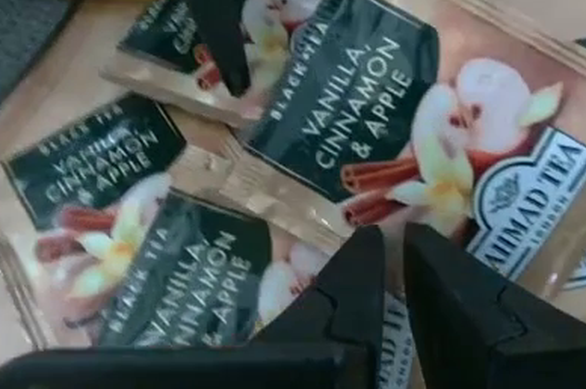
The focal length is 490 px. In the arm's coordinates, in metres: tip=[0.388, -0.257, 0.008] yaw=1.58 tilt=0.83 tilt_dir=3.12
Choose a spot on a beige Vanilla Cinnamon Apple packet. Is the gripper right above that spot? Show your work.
Beige Vanilla Cinnamon Apple packet: pixel (446, 122)
Spot straight below the gripper: (389, 236)
Offset right in the image ~ 0.010 m
Offset up in the image ~ 0.018 m
Image right, in the arm's axes = (cos(yaw), sin(yaw)) = (cos(1.58), sin(1.58)) = (-0.009, 1.000)
Image up, in the arm's axes = (-sin(yaw), cos(yaw)) = (-1.000, -0.009)
Move = offset right * image right + offset up * image up = 0.010 * (-0.009, 1.000) + 0.018 * (-1.000, -0.009) = (-0.018, 0.010) m
New position = tip + move = (0.388, -0.257) + (-0.018, 0.010) = (0.370, -0.247) m
Length of the move = sqrt((-0.018)**2 + 0.010**2) = 0.021 m
Lined up (within 0.02 m)? 0.021 >= 0.02, so no
